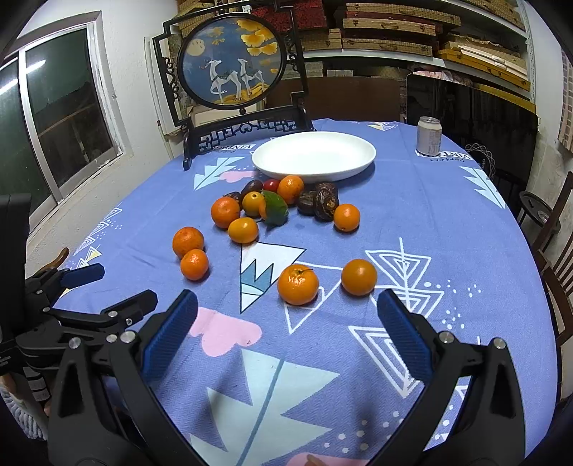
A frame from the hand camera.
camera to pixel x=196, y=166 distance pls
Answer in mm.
535 mm.
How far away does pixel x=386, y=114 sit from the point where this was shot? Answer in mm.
1048 mm.
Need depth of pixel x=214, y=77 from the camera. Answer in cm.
48.5 cm.
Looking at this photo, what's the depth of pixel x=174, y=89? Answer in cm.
47.6 cm.
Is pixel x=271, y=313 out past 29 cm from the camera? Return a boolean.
False
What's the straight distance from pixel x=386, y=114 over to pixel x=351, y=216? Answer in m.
1.117 m.
